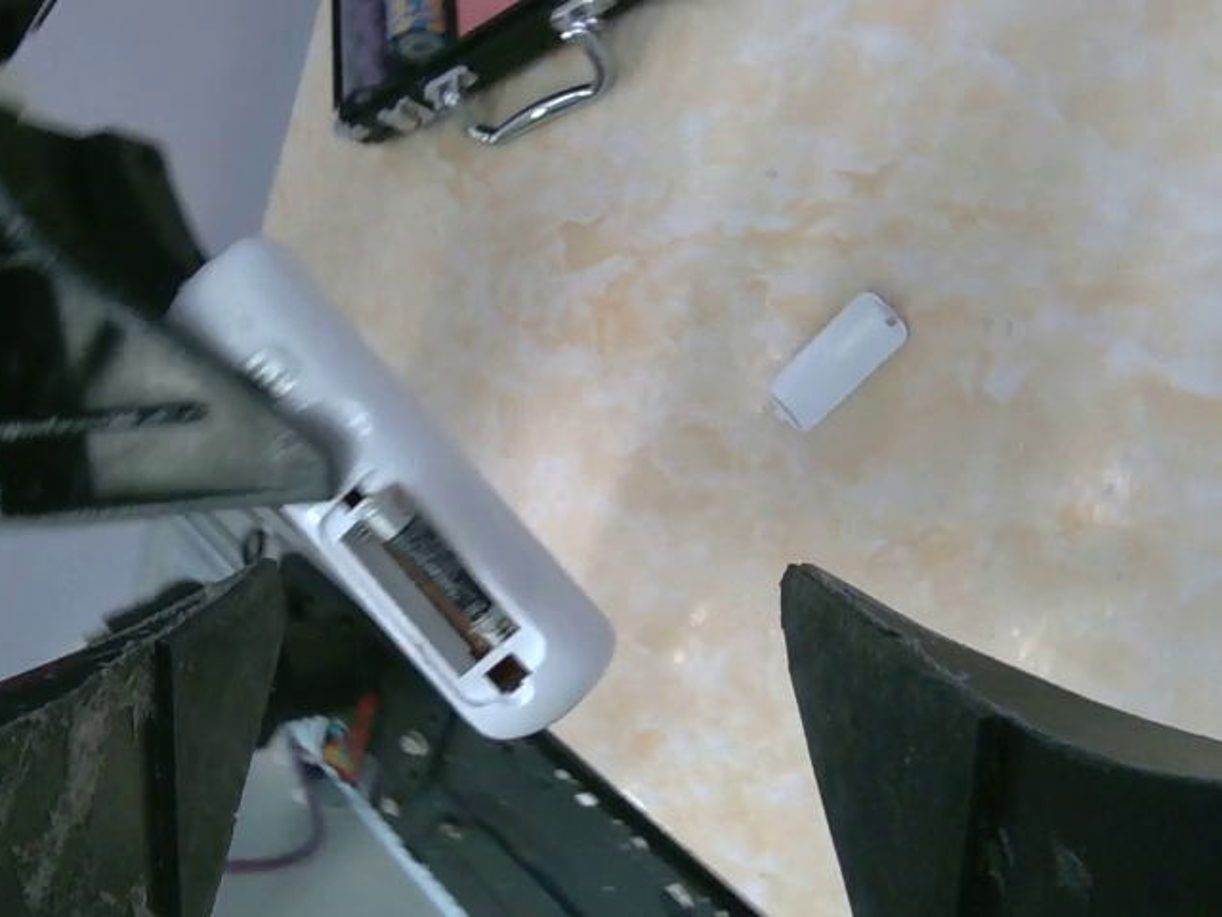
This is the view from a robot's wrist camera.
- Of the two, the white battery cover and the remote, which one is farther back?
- The white battery cover
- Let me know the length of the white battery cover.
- 6.3 centimeters
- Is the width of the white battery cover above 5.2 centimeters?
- No
